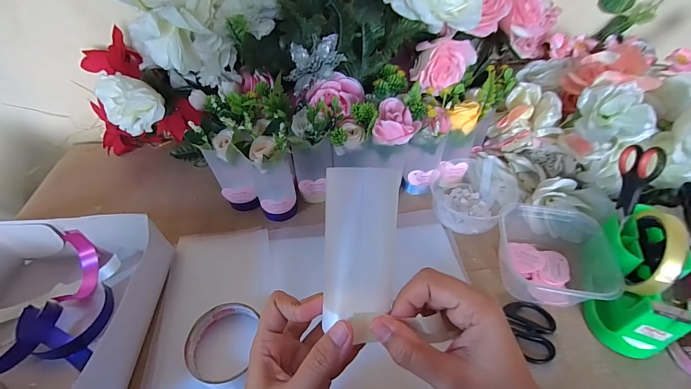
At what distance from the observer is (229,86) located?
45.5 centimetres

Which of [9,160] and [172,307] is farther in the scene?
[9,160]

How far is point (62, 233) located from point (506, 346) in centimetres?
48.7

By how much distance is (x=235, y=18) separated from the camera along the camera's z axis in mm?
381

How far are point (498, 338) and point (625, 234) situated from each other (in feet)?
0.940

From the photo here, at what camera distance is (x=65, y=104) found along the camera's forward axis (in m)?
0.581

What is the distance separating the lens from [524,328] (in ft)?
1.203

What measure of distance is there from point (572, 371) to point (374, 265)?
0.912 feet

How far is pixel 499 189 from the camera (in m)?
0.481

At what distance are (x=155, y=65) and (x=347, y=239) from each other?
1.341ft

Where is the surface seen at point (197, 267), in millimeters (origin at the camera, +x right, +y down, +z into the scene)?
(-189, 94, 423)

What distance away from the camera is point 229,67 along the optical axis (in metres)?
0.439

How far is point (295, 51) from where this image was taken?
443 millimetres

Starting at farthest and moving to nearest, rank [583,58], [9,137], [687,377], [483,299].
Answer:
[9,137], [583,58], [687,377], [483,299]

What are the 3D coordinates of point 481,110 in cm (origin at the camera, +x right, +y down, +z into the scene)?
(18.4, -11.4, 44.8)

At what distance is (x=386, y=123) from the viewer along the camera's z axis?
41.0 cm

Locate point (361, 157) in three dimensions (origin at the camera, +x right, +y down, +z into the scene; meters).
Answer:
(0.023, -0.052, 0.466)

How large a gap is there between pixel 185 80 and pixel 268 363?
1.451ft

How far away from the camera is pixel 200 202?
51.6 centimetres

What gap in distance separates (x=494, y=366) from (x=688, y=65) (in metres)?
0.557

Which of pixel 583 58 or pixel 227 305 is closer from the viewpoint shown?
pixel 227 305

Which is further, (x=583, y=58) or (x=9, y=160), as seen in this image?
(x=9, y=160)

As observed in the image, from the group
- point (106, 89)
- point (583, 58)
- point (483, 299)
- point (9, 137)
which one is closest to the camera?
point (483, 299)
